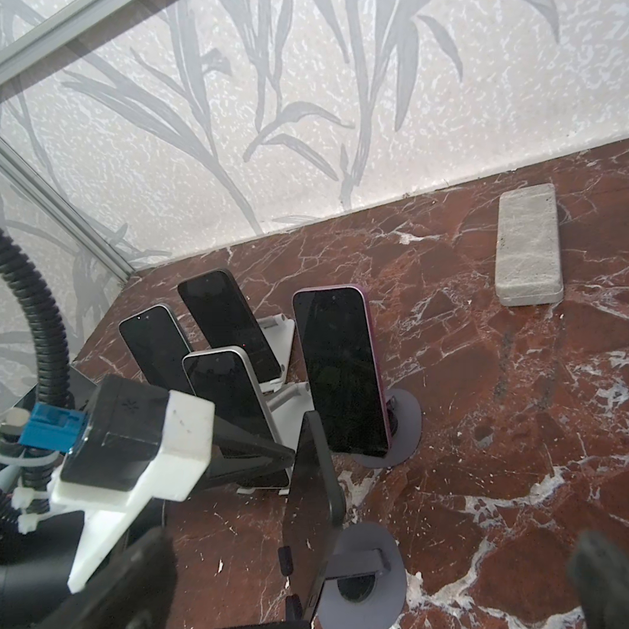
Estimate how much forward motion is left before the fingertips draw even with the purple-edged phone seen at (341, 367). Give it in cm. Tell me briefly. I'd say 22.7 cm.
Current distance from fingertips to the round grey phone stand seen at (362, 607) in cm? Reply in plain English. About 28.5 cm from the round grey phone stand seen at (362, 607).
Which direction and how far sideways to align the fingertips with the purple-edged phone seen at (341, 367) in cm? Tell me briefly. 2.7 cm to the left or so.
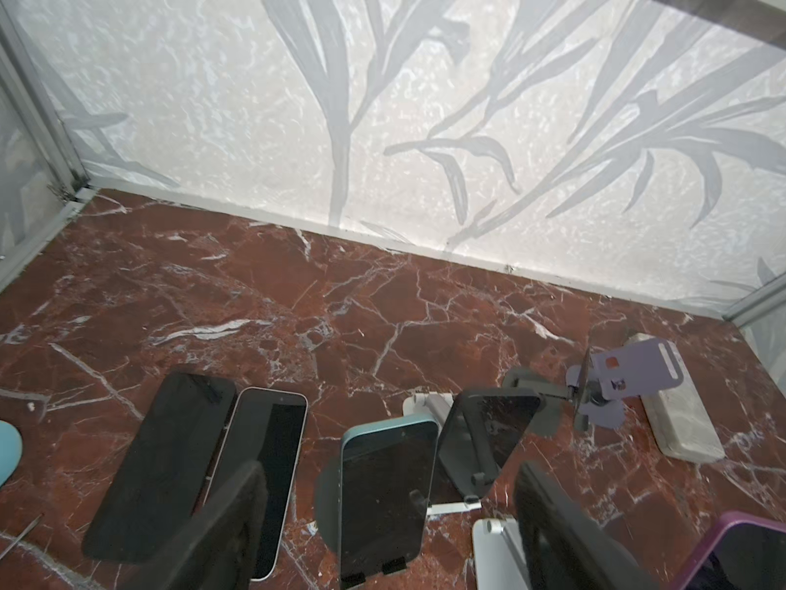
Estimate how much forward motion is left before the fingertips draw even with the teal-edged phone seen at (385, 491). Give it in cm. Tell me briefly. I'd say 9.1 cm.
Which direction and how far sideways to align the fingertips with the teal-edged phone seen at (385, 491) in cm? Tell me briefly. 0.3 cm to the left or so.
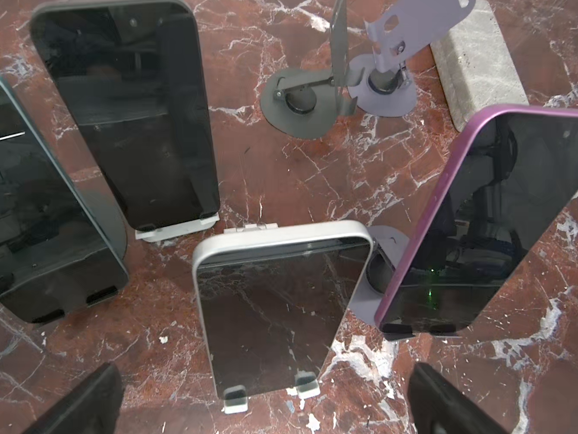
Estimate how much forward motion is left before the fingertips draw even with the dark phone seen at (129, 109). Give it in cm. Tell me briefly. I'd say 10.2 cm.
Which direction and how far sideways to align the fingertips with the white stand seen at (237, 400) in cm? Tell me briefly. 1.9 cm to the left or so.
